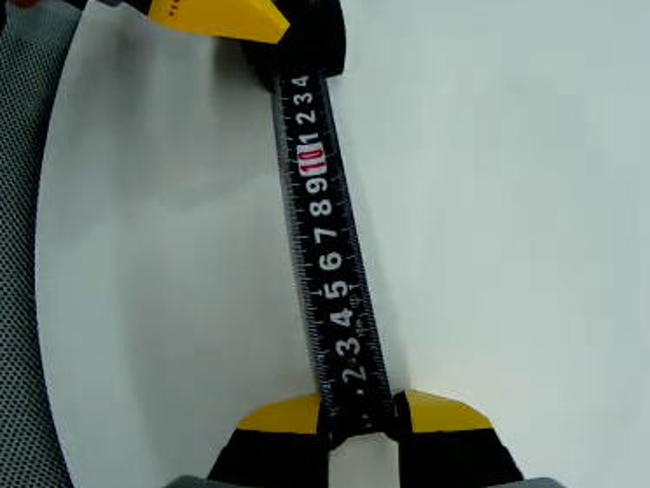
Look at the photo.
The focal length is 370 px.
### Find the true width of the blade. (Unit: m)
0.022 m

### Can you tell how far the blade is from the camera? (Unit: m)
0.128 m

